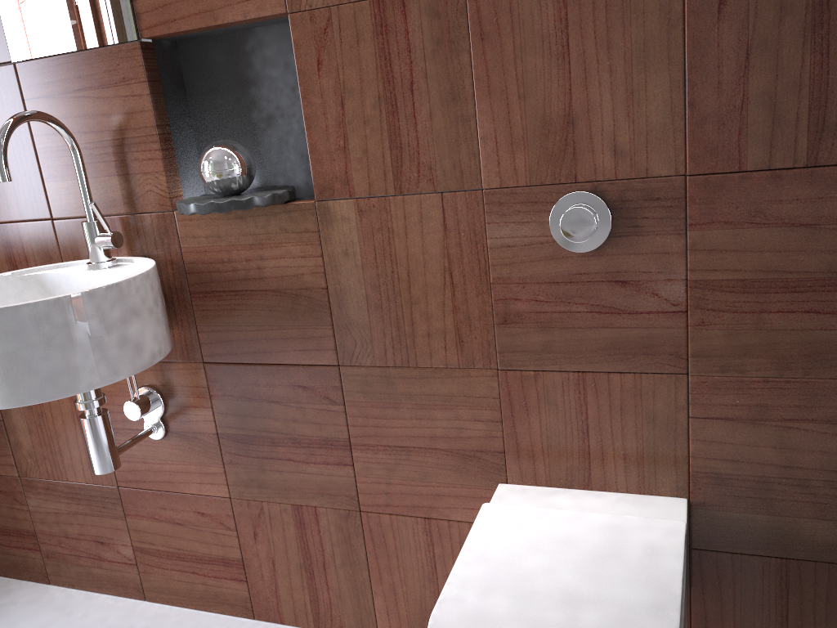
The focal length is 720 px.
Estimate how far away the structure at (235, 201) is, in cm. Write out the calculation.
Endpoints: (176, 207), (295, 194)
Actual size ≈ 22.8 cm
Size in pixels = √((295 − 176)² + (207 − 194)²) = 120 px
Depth = focal length × actual size / size in pixels = 720 × 22.8 / 120 = 136.8 cm
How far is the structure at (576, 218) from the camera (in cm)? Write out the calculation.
Endpoints: (549, 222), (611, 222)
Actual size ≈ 9.7 cm
Size in pixels = 611 − 549 = 62 px
Depth = focal length × actual size / size in pixels = 720 × 9.7 / 62 = 112.6 cm
